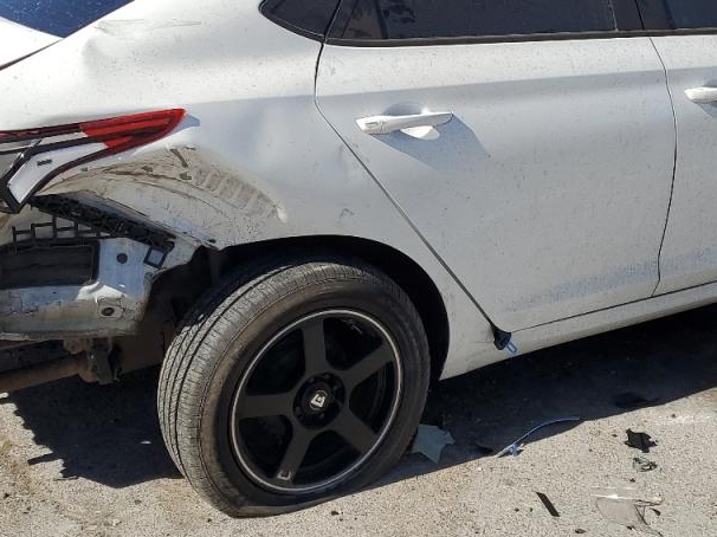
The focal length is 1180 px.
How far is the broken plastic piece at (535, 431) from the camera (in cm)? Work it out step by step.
Opposite edges: (495, 456), (574, 417)
Physical size ~ 26.3 cm
Size in the image = sqrt((574 - 495)**2 + (456 - 417)**2) = 88 px
Distance = focal length * physical size / size in the image = 1180 * 26.3 / 88 = 352.7 cm
